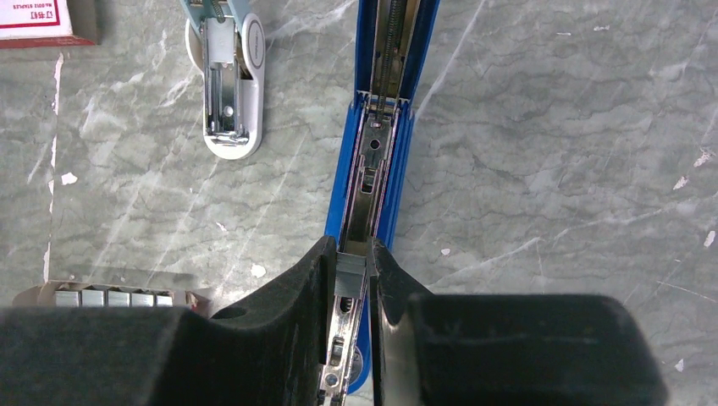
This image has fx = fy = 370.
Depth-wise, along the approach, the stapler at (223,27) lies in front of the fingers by 8cm.
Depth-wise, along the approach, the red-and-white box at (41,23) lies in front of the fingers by 9cm.
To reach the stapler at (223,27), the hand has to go left.
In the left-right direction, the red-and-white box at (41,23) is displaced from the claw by 15cm left.
